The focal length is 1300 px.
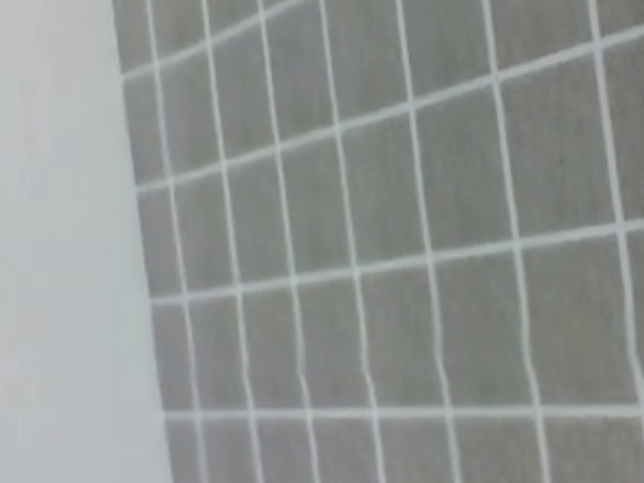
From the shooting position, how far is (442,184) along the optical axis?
0.347 metres

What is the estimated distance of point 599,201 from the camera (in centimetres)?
29.9

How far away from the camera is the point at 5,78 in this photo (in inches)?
17.68

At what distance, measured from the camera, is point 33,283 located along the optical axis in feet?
1.458

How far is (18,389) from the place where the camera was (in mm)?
433

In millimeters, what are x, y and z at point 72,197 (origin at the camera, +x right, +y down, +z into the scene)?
(-89, -16, 462)

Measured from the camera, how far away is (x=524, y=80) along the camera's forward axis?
1.046 ft

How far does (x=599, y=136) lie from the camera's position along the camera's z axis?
29.8cm

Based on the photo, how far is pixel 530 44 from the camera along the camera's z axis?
31.7cm

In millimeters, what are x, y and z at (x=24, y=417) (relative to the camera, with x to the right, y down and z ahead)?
(-99, 59, 432)

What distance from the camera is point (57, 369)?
0.445 meters

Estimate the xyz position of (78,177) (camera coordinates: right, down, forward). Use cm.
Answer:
(-8.8, -2.3, 46.5)
